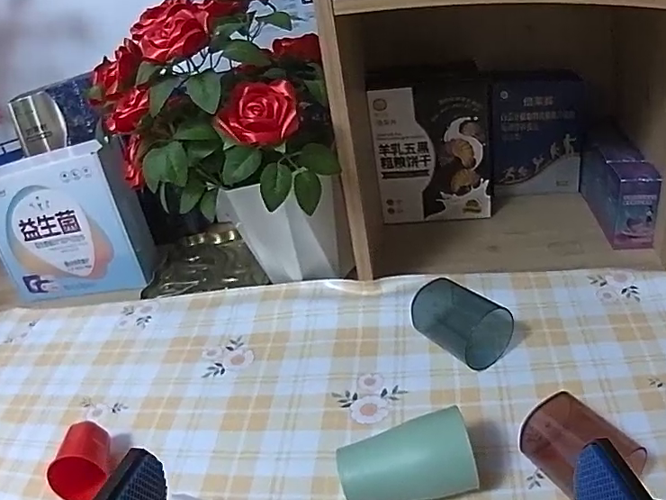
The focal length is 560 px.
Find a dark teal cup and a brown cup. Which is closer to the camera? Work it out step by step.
Dark teal cup: pixel (461, 324), depth ≈ 54.0 cm
Brown cup: pixel (563, 424), depth ≈ 41.9 cm
Comparison: 41.9 < 54.0
Closer: brown cup
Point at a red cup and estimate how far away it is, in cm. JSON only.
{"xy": [78, 464], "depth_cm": 48.5}
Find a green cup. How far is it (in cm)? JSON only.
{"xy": [407, 459], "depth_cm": 41.9}
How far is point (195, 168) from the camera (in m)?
0.57
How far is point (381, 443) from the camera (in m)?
0.43
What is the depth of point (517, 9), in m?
0.78
